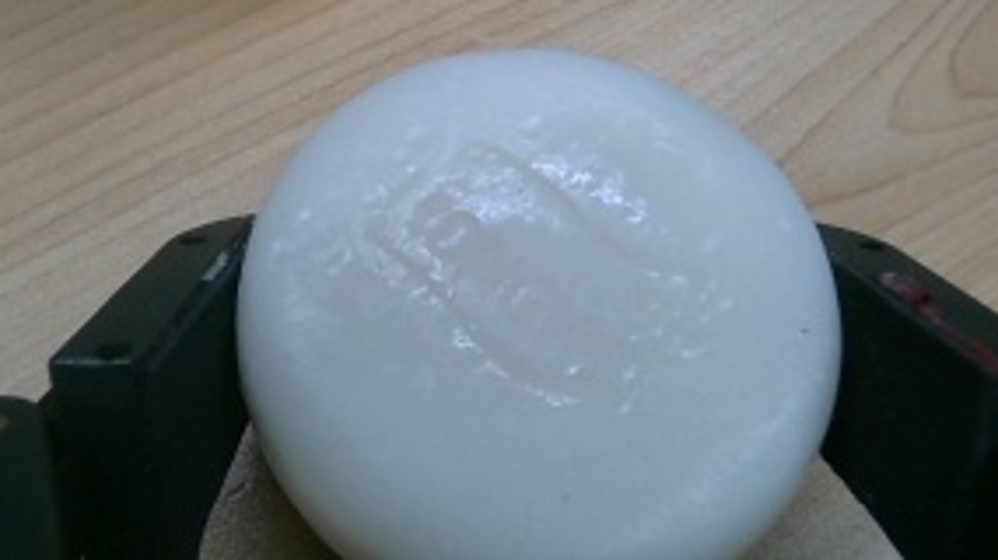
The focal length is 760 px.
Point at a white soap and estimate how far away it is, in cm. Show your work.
Position in the image: (541, 337)
Opposite edges: (299, 151), (770, 527)
Apparent span = sqrt((770 - 299)^2 + (527 - 151)^2) = 603 px
True span: about 5.9 cm
Depth = focal length * true span / apparent span = 760 * 5.9 / 603 = 7.4 cm
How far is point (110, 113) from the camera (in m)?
0.13
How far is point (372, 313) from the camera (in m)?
0.07
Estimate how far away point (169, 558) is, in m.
0.07
